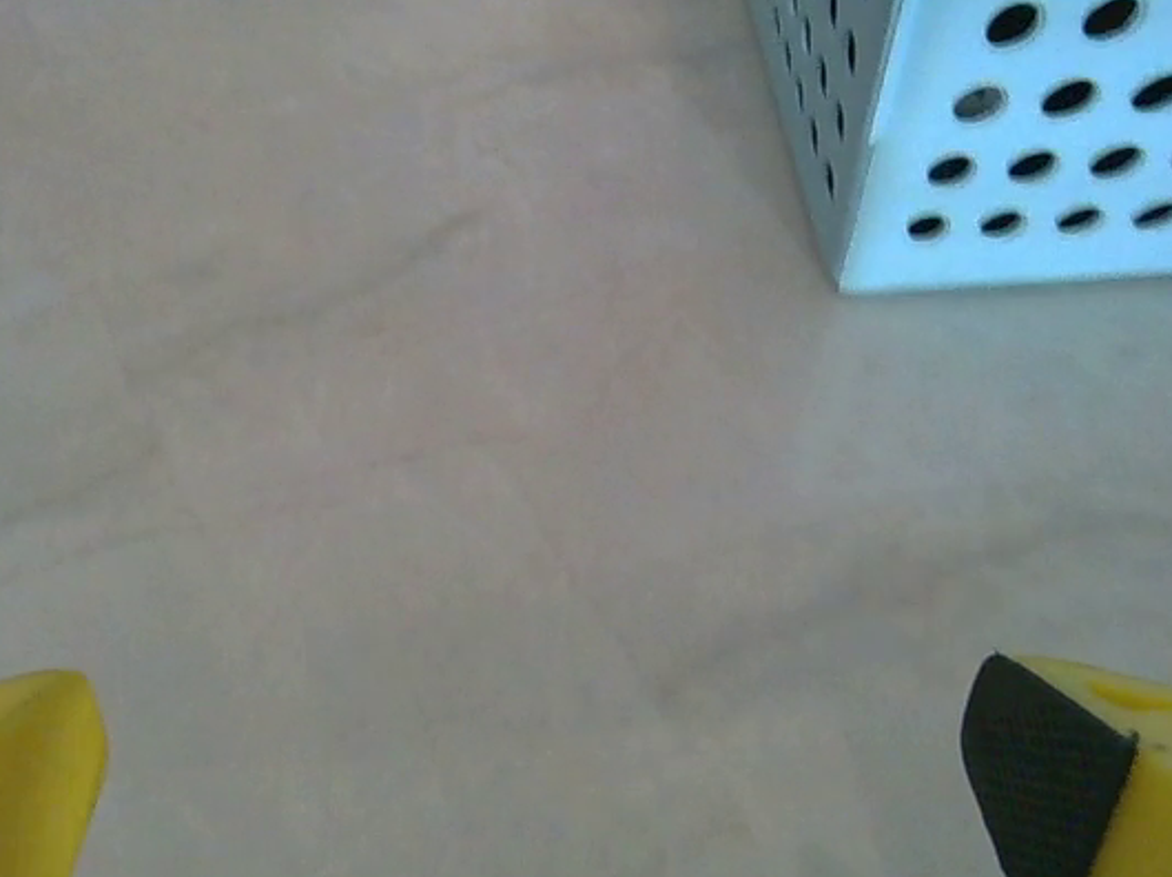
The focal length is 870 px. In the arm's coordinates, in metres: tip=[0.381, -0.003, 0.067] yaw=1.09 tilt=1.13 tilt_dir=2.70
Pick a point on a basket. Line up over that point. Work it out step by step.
Basket: at (1018, 136)
Spot straight below the gripper: (561, 825)
Offset right in the image: about 0.086 m
Offset up in the image: about 0.098 m
Image right, in the arm's axes = (cos(yaw), sin(yaw)) = (cos(1.09), sin(1.09)) = (0.462, 0.887)
Image up, in the arm's axes = (-sin(yaw), cos(yaw)) = (-0.887, 0.462)
Move = offset right * image right + offset up * image up = 0.086 * (0.462, 0.887) + 0.098 * (-0.887, 0.462) = (-0.047, 0.122) m
New position = tip + move = (0.381, -0.003) + (-0.047, 0.122) = (0.334, 0.119) m
Distance to move = sqrt((-0.047)^2 + 0.122^2) = 0.131 m
Already lined up (within 0.02 m)? 0.131 >= 0.02, so no
